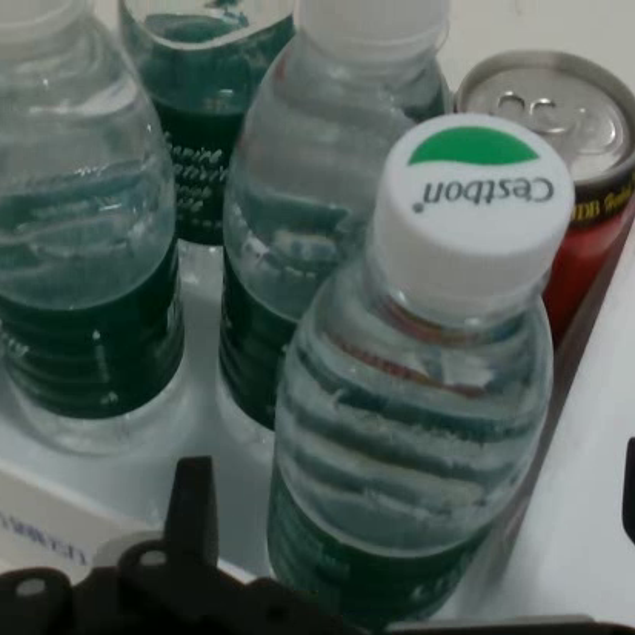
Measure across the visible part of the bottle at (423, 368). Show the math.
Real size: about 5.6 cm
Edge pixels: (309, 311), (541, 427)
Apparent size = sqrt((541 - 309)^2 + (427 - 311)^2) = 259 px
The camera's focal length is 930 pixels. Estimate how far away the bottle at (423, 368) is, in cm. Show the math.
Depth = focal length * real size / apparent size = 930 * 5.6 / 259 = 20.1 cm
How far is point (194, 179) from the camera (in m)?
0.31
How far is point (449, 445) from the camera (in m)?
0.19
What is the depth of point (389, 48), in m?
0.21
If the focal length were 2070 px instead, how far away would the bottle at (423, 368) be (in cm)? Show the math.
Depth = focal length * real size / apparent size = 2070 * 5.6 / 259 = 44.8 cm
